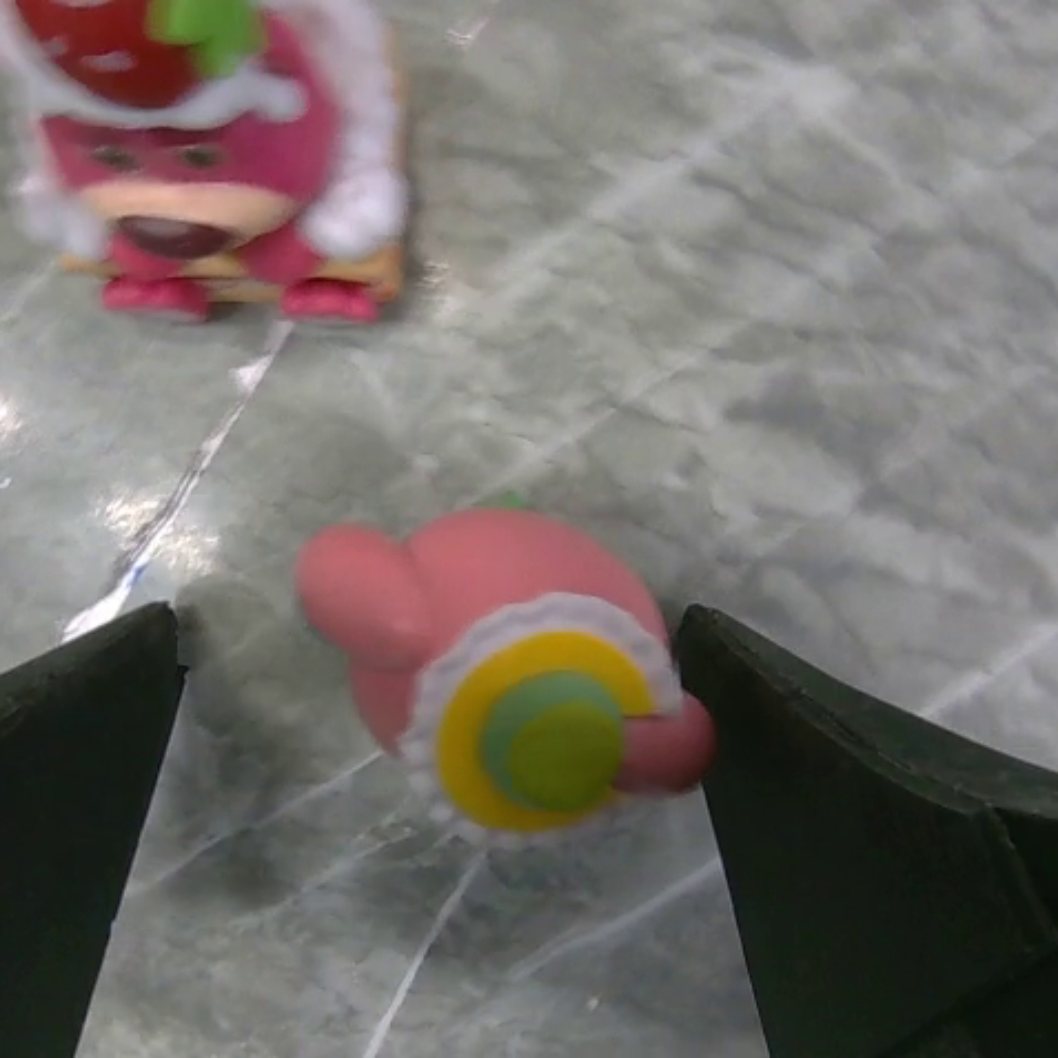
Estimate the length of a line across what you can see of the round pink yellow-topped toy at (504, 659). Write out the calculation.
True size ≈ 4.0 cm
Endpoints: (438, 520), (580, 821)
Size in pixels = √((580 − 438)² + (821 − 520)²) = 333 px
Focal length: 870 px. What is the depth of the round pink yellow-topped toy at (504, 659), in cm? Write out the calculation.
Distance = focal length × true size ÷ size in pixels = 870 × 4.0 ÷ 333 = 10.5 cm
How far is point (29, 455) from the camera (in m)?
0.151
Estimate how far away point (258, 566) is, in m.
0.152
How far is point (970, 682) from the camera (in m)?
0.152
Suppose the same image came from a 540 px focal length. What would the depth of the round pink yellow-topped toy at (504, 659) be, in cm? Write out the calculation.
Distance = focal length × true size ÷ size in pixels = 540 × 4.0 ÷ 333 = 6.5 cm
